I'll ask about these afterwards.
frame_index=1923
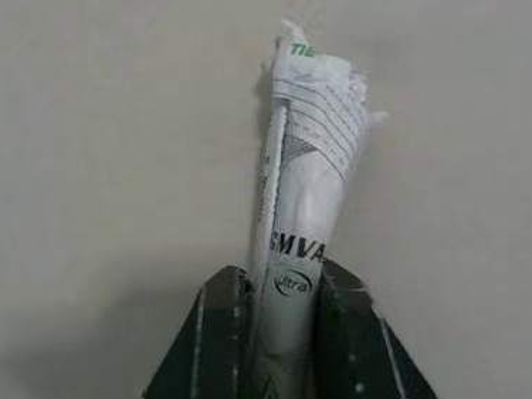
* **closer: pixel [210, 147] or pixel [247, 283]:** pixel [247, 283]
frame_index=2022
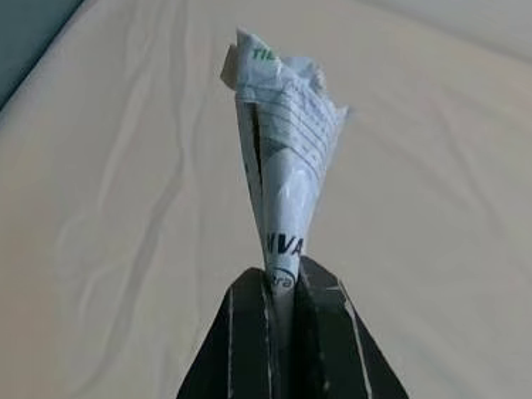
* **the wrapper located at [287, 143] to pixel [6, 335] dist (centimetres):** 21.1
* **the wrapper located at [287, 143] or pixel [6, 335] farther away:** pixel [6, 335]
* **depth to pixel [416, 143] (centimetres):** 54.2
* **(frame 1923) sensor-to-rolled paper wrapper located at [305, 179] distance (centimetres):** 10.5
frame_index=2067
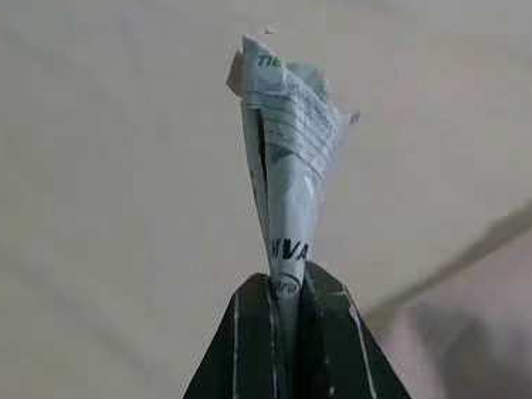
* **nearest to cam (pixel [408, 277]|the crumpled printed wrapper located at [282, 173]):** crumpled printed wrapper located at [282, 173]
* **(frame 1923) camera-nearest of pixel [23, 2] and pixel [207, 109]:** pixel [207, 109]
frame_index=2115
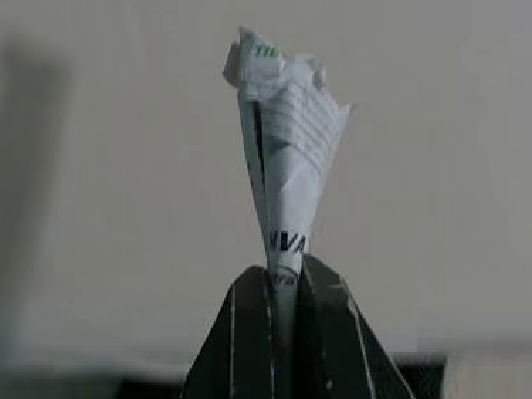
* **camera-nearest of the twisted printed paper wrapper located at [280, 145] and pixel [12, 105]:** twisted printed paper wrapper located at [280, 145]
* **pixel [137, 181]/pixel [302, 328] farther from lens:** pixel [137, 181]
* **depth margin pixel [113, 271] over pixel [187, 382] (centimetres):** 13.9
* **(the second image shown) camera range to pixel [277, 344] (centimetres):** 8.7
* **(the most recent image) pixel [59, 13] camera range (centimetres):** 19.2
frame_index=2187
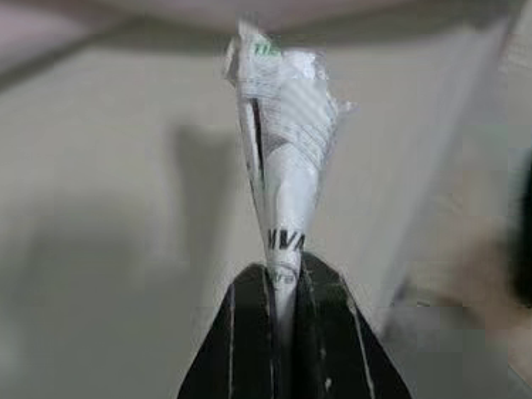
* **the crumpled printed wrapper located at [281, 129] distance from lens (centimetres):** 10.6
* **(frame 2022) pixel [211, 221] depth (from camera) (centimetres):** 36.7
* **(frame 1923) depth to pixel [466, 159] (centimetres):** 11.0
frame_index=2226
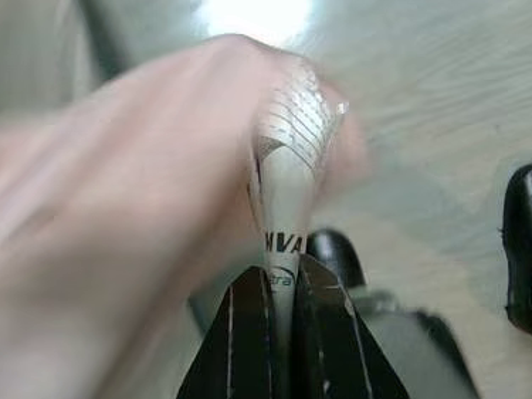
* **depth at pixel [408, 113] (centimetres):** 61.2
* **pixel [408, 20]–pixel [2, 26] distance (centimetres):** 41.4
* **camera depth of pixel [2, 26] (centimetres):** 35.7
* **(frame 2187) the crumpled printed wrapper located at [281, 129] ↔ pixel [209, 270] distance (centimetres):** 12.8
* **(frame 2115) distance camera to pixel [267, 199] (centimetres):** 9.8
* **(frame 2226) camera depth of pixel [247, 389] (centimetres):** 7.4
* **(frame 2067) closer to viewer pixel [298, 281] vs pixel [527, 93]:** pixel [298, 281]
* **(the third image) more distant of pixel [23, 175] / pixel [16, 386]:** pixel [23, 175]
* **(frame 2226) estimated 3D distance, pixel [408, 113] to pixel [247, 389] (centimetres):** 57.1
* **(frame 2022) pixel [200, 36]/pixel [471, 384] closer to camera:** pixel [471, 384]
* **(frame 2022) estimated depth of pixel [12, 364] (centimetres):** 25.6
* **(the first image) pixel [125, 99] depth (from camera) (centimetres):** 13.7
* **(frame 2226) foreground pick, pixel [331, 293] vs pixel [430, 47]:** pixel [331, 293]
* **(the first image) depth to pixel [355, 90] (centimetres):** 11.2
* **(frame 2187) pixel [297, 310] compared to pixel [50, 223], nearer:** pixel [297, 310]
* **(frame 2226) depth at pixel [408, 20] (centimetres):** 61.3
